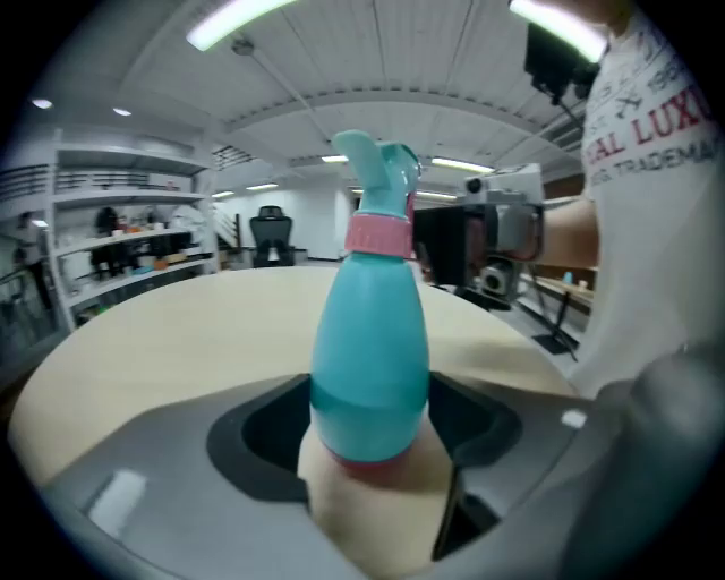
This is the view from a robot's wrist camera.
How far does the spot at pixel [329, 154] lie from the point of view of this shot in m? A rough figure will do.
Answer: That's 3.4 m.
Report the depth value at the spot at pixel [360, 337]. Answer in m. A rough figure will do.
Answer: 0.1 m from the camera.
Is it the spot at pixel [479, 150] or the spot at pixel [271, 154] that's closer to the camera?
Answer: The spot at pixel [479, 150] is in front.
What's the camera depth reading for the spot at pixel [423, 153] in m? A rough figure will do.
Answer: I'd say 3.1 m.
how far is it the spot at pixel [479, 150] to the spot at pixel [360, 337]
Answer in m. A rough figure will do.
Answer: The distance is about 4.2 m.
